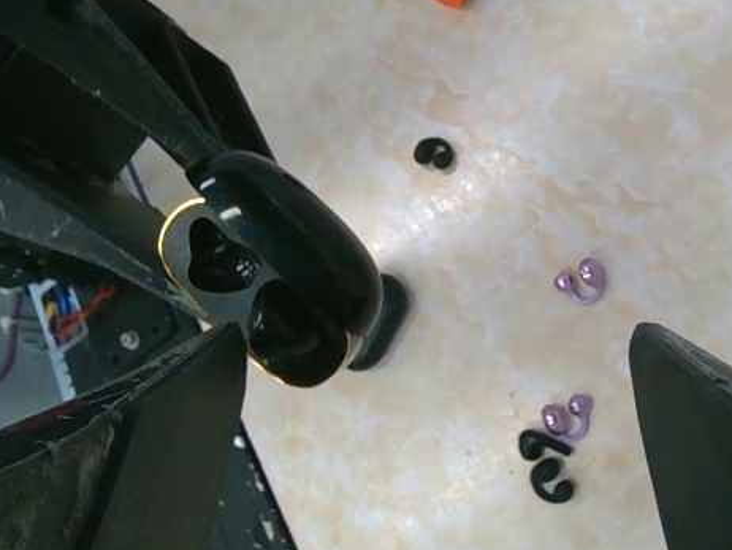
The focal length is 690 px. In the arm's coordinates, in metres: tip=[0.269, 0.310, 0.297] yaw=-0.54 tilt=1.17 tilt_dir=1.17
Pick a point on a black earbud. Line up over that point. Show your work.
Black earbud: at (547, 468)
Where the gripper would land: (594, 400)
Error right in the image: about -0.028 m
Error up in the image: about -0.039 m
Image right, in the arm's axes = (cos(yaw), sin(yaw)) = (cos(-0.54), sin(-0.54)) = (0.858, -0.514)
Image up, in the arm's axes = (-sin(yaw), cos(yaw)) = (0.514, 0.858)
Move = error right * image right + error up * image up = -0.028 * (0.858, -0.514) + (-0.039) * (0.514, 0.858) = (-0.044, -0.019) m
Goal = tip + move = (0.269, 0.310) + (-0.044, -0.019) = (0.225, 0.291) m
Length of the move = sqrt((-0.044)^2 + (-0.019)^2) = 0.048 m
Lined up before moving (within 0.02 m)? 0.048 >= 0.02, so no
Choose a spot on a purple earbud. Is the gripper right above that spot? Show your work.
Purple earbud: at (588, 270)
Where the gripper would land: (594, 400)
Error right in the image: about 0.002 m
Error up in the image: about 0.076 m
Image right, in the arm's axes = (cos(yaw), sin(yaw)) = (cos(-0.54), sin(-0.54)) = (0.858, -0.514)
Image up, in the arm's axes = (-sin(yaw), cos(yaw)) = (0.514, 0.858)
Move = error right * image right + error up * image up = 0.002 * (0.858, -0.514) + 0.076 * (0.514, 0.858) = (0.041, 0.064) m
Goal = tip + move = (0.269, 0.310) + (0.041, 0.064) = (0.310, 0.374) m
Length of the move = sqrt(0.041^2 + 0.064^2) = 0.076 m
Lined up (within 0.02 m)? 0.076 >= 0.02, so no
